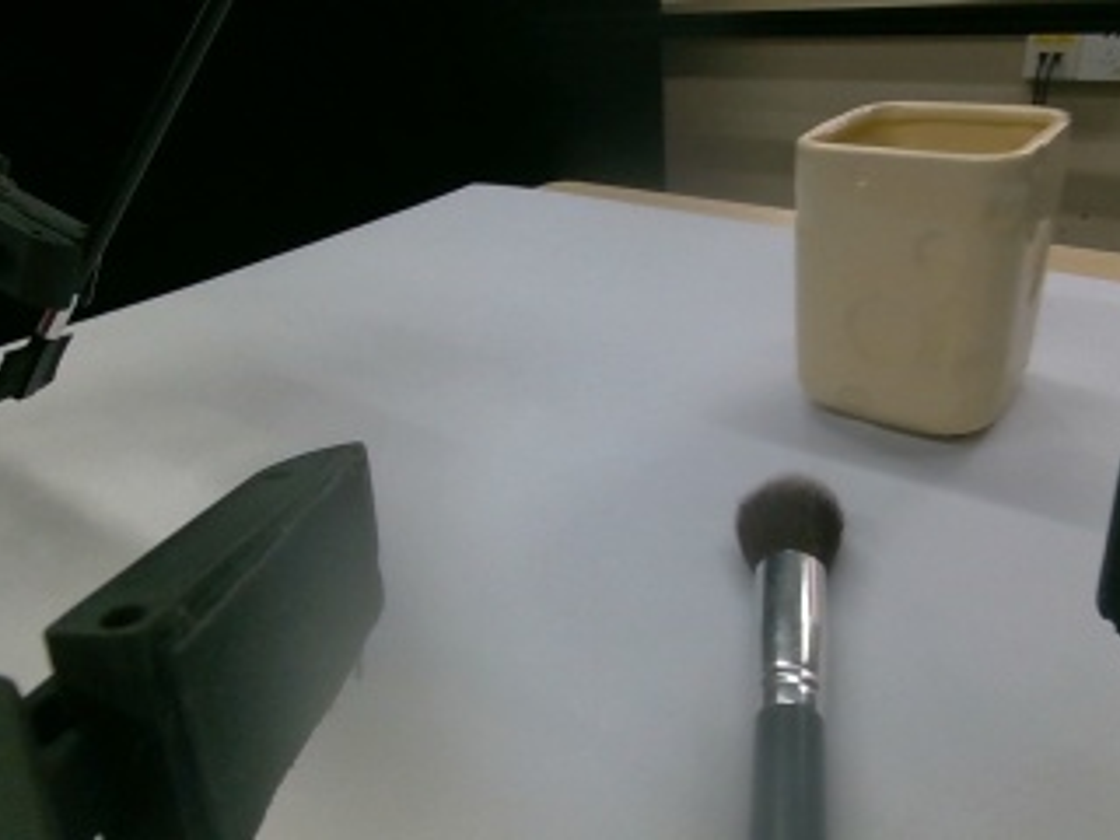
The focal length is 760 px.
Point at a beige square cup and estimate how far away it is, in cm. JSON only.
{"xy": [925, 176], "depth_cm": 24.2}
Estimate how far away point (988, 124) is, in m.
0.29
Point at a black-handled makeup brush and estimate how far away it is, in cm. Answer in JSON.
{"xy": [789, 512], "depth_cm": 22.8}
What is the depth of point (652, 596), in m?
0.24
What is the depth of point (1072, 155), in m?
1.34
